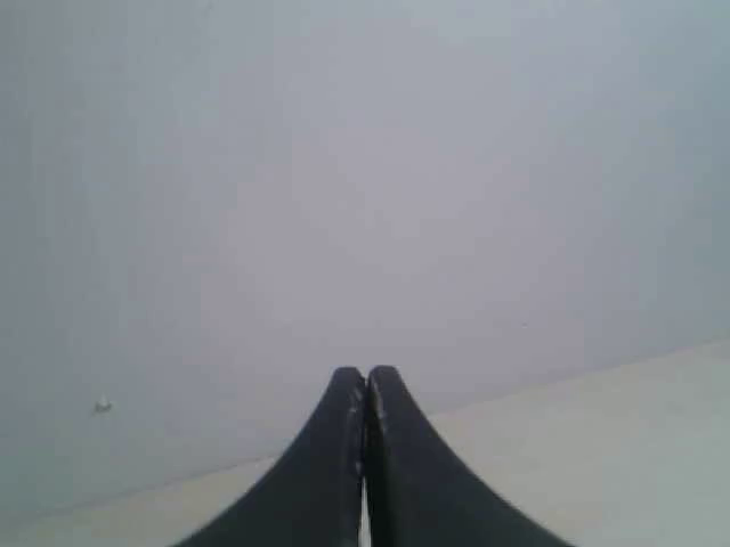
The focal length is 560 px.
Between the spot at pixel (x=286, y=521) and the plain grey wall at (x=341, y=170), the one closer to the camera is the spot at pixel (x=286, y=521).
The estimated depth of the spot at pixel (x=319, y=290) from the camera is 69 centimetres.
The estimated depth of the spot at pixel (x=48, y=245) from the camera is 69 centimetres.
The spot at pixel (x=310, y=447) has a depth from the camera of 9 centimetres.
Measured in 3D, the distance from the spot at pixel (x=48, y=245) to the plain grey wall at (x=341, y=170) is 37 centimetres.
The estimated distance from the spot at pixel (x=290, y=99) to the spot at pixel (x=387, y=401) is 58 centimetres.
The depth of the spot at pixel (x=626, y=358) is 69 centimetres.
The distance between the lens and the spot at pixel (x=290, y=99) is 64 centimetres.
